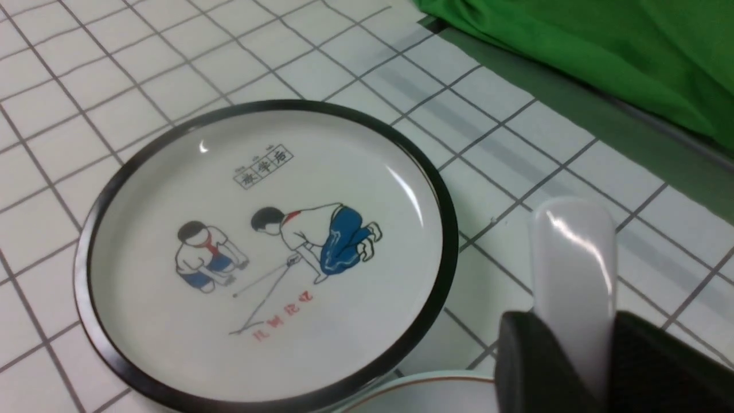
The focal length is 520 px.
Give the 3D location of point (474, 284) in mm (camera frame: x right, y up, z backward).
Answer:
(51, -36, -274)

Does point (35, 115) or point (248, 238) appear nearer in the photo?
point (248, 238)

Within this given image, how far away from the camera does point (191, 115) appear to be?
0.348 meters

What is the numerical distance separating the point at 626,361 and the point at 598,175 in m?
0.248

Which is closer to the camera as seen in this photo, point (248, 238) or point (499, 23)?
point (248, 238)

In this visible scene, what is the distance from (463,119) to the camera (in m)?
0.344

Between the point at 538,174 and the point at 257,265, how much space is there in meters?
0.175

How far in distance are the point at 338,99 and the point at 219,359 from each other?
19.1cm

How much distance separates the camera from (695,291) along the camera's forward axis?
0.270 m

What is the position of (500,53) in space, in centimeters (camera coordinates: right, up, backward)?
(9.0, 11.9, -38.2)

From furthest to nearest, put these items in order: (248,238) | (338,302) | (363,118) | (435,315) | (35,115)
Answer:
1. (35,115)
2. (363,118)
3. (248,238)
4. (338,302)
5. (435,315)

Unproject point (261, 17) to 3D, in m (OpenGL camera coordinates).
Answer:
(-0.091, 0.156, -0.410)

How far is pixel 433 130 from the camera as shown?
13.32 inches

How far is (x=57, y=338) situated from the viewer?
0.257 m

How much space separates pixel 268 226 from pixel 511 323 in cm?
20.5

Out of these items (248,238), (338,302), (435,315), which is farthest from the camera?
(248,238)

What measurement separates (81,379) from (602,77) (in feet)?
1.141

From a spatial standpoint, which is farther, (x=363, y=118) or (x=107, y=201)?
(x=363, y=118)

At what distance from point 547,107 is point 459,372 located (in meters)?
0.203

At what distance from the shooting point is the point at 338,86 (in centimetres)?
36.4

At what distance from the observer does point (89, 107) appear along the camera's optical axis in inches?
13.86

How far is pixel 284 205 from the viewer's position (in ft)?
0.973

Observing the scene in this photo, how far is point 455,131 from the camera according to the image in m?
0.337
